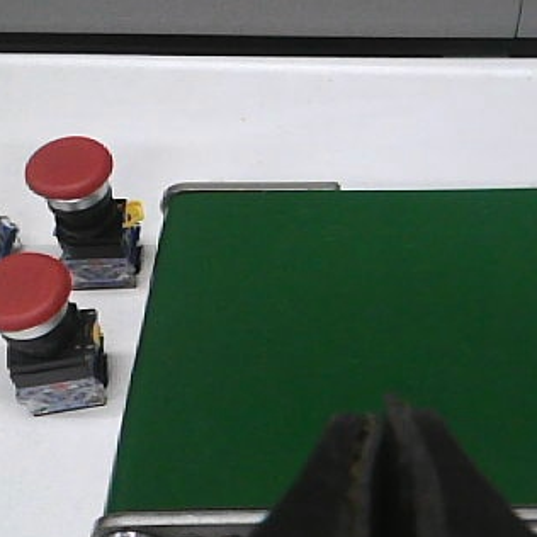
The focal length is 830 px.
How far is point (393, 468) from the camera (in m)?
0.11
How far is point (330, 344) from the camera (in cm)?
32.3
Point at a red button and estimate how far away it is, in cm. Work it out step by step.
Pixel: (72, 167)
Edge pixels: (26, 168), (111, 168)
Apparent size = 111 - 26 = 85 px
Physical size ≈ 3.7 cm
Distance = focal length · physical size / apparent size = 830 · 3.7 / 85 = 36.1 cm
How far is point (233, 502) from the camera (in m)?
0.28
